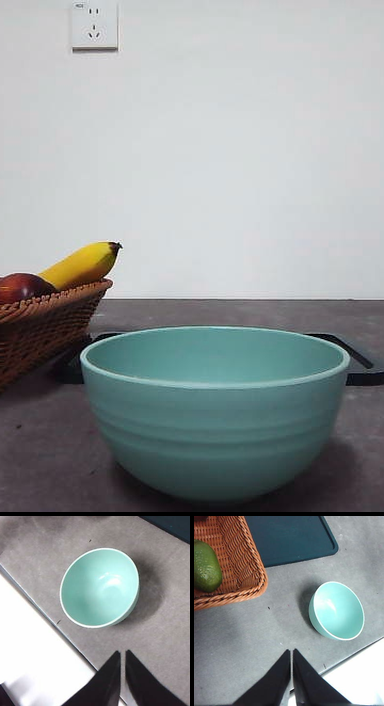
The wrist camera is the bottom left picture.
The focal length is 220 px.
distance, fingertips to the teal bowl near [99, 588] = 24.7 cm.
